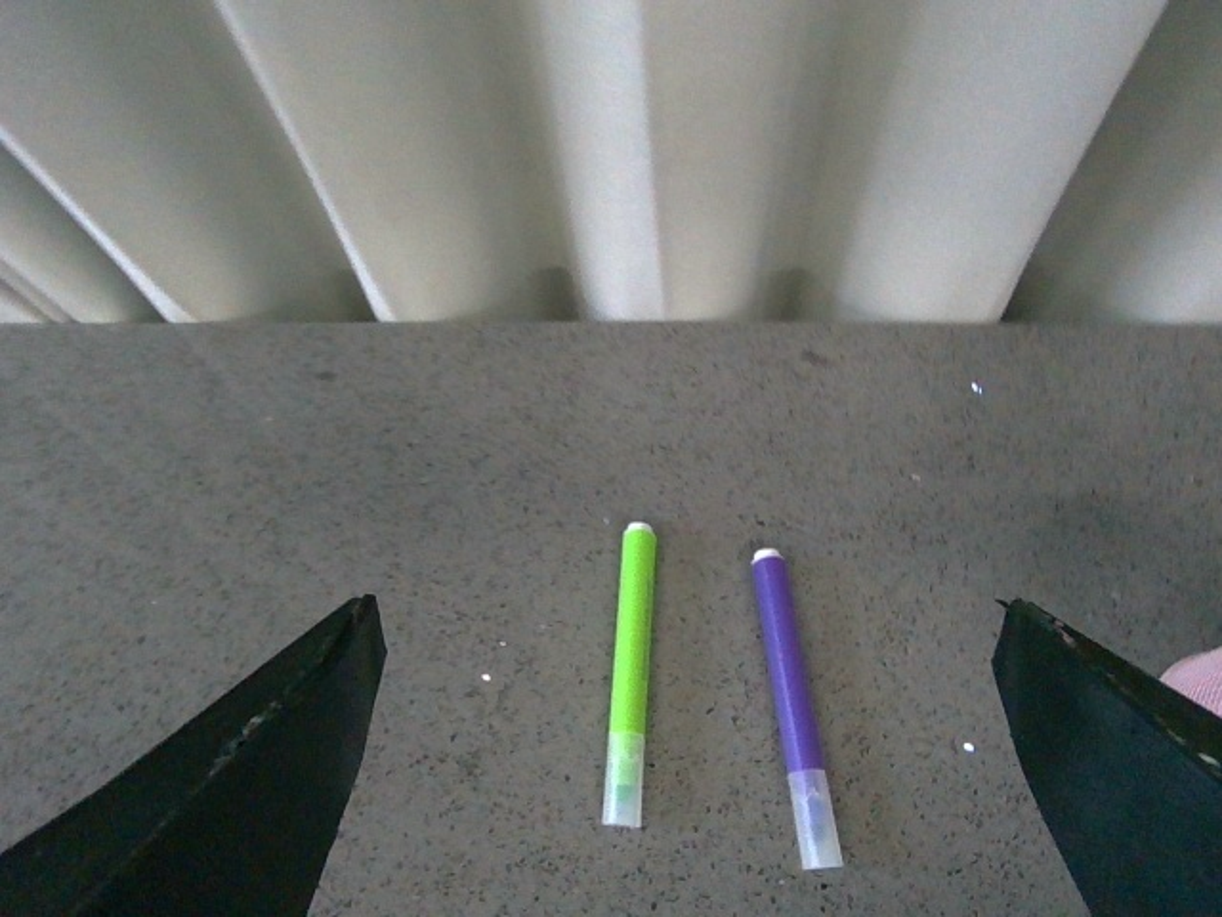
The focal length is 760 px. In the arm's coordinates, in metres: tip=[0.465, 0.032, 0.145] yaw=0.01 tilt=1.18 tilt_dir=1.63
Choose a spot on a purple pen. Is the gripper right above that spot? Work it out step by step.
Purple pen: pixel (793, 705)
Spot straight below the gripper: (689, 900)
Offset right in the image ≈ 0.047 m
Offset up in the image ≈ 0.069 m
Image right, in the arm's axes = (cos(yaw), sin(yaw)) = (cos(0.01), sin(0.01)) = (1.000, 0.010)
Image up, in the arm's axes = (-sin(yaw), cos(yaw)) = (-0.010, 1.000)
Move = offset right · image right + offset up · image up = 0.047 · (1.000, 0.010) + 0.069 · (-0.010, 1.000) = (0.046, 0.069) m
New position = tip + move = (0.465, 0.032) + (0.046, 0.069) = (0.511, 0.101) m
Distance to move = √(0.046² + 0.069²) = 0.083 m
Lined up (within 0.02 m)? 0.083 ≥ 0.02, so no
